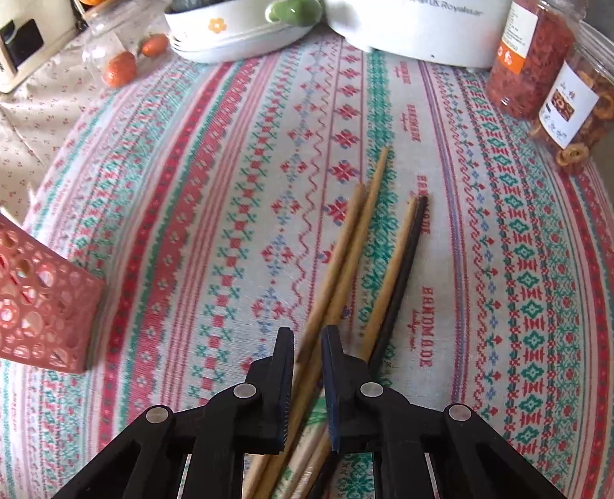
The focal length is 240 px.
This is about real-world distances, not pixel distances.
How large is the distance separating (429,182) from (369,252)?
0.064 meters

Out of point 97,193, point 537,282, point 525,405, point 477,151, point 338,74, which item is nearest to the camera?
point 525,405

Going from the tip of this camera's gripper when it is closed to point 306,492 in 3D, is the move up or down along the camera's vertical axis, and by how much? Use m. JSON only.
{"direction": "down", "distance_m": 0.076}

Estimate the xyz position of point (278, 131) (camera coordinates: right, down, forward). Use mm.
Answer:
(-22, -92, 189)

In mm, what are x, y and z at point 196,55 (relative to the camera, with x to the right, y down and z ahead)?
(-115, -209, 220)

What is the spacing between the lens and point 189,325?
142 millimetres

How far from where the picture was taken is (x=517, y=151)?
16.7cm

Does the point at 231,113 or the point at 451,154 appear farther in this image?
the point at 231,113

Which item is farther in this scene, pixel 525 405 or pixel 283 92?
pixel 283 92

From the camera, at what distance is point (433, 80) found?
0.201m

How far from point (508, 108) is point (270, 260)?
240mm

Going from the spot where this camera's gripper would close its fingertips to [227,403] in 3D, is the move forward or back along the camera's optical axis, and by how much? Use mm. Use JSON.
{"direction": "back", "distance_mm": 56}

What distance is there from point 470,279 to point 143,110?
0.318 m

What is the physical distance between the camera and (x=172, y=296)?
0.492 ft

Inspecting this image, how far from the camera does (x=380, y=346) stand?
128mm

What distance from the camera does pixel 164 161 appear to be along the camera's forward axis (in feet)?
0.628

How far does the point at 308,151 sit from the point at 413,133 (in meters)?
0.078

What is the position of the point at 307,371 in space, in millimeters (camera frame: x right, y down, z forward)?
(0, 54, 128)

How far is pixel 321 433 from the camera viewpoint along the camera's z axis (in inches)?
4.46

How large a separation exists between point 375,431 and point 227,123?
220 millimetres

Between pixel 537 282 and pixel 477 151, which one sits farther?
pixel 477 151

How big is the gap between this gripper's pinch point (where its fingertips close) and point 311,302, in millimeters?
19

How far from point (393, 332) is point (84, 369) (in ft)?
0.646

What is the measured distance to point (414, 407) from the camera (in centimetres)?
7.4

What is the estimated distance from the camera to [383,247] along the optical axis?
149mm

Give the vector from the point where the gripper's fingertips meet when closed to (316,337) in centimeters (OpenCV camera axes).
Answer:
(0.3, 0.2, 0.5)

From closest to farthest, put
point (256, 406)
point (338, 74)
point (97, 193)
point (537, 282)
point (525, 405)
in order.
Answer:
point (256, 406), point (525, 405), point (537, 282), point (97, 193), point (338, 74)
